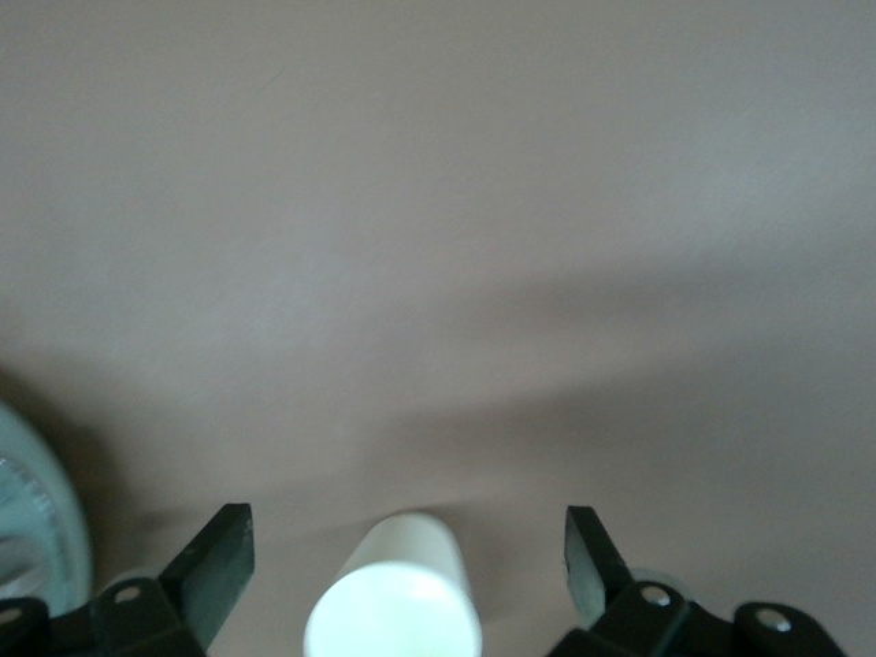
Range to the white cylinder at pixel <393, 596>? Answer: 232 millimetres
Which horizontal and vertical shift centers the end effector on the white cylinder at pixel <393, 596>? Answer: 11 millimetres left, then 58 millimetres down
Tell me whether the jaws would still fall short of the pot at pixel <34, 508> once pushed 40 millimetres along their axis. Answer yes or no. Answer: yes
Estimate the left/right move needed to align the gripper with the pot at pixel <34, 508>. Answer: 195 millimetres left
